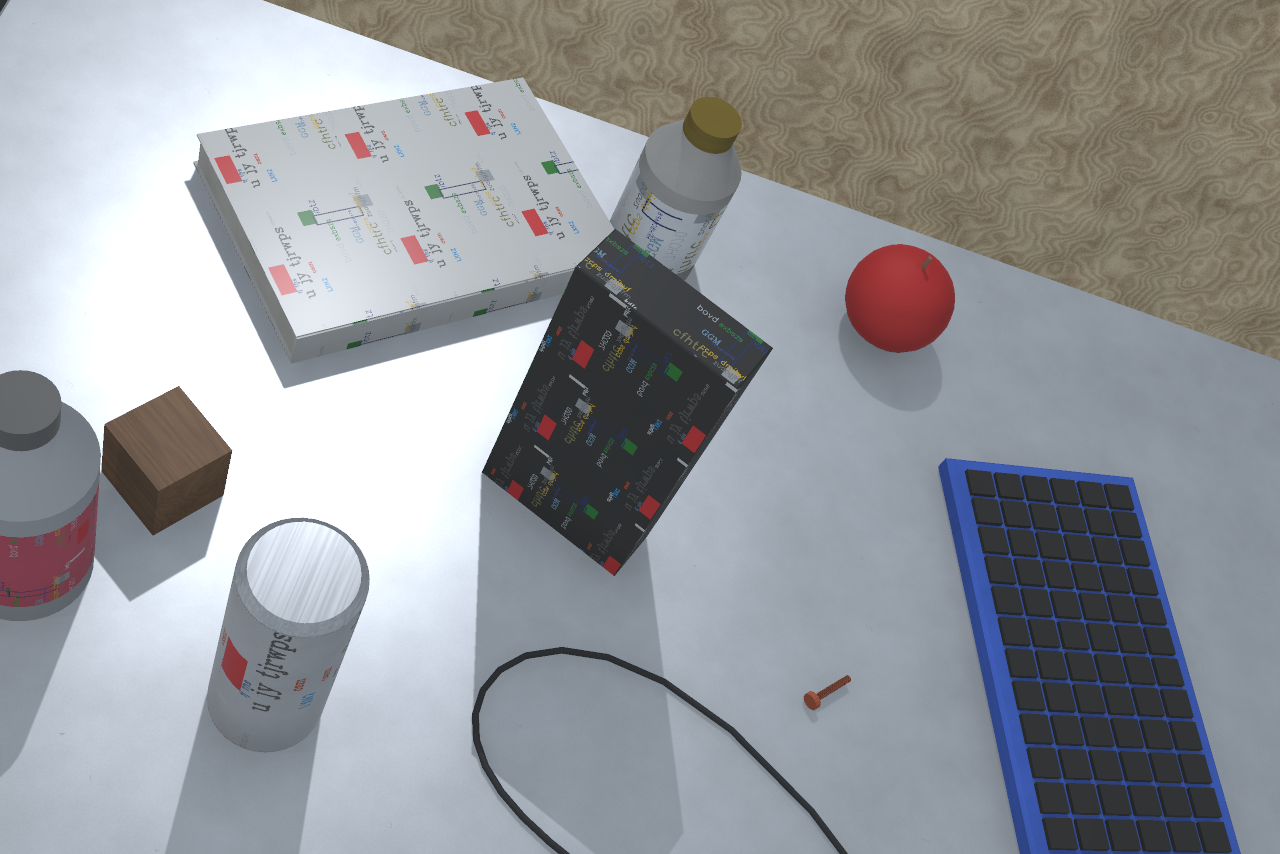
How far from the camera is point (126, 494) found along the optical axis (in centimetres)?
74.9

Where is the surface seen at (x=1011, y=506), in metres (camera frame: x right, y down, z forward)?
(0.217, 0.046, 0.908)

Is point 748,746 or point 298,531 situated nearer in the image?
point 298,531

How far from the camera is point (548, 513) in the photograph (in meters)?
0.815

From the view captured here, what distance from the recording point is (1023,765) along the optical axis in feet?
2.688

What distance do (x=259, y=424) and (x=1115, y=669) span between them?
486 mm

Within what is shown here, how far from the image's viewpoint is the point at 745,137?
54.22 inches

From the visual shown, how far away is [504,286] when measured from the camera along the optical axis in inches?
34.22

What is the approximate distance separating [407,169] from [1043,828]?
19.70 inches

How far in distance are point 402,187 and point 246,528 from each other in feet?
0.744

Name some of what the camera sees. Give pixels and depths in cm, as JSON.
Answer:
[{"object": "book", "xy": [401, 213], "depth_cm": 87.3}, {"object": "block", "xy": [165, 459], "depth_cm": 72.5}]

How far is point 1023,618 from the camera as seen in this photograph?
0.867m

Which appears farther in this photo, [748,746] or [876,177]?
[876,177]

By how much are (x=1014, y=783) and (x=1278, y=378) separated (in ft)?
1.359

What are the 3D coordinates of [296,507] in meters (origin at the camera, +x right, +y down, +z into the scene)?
(-0.173, 0.040, 0.782)

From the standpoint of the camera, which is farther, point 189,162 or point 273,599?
point 189,162

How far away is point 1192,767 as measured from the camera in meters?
0.849

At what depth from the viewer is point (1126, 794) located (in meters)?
0.826
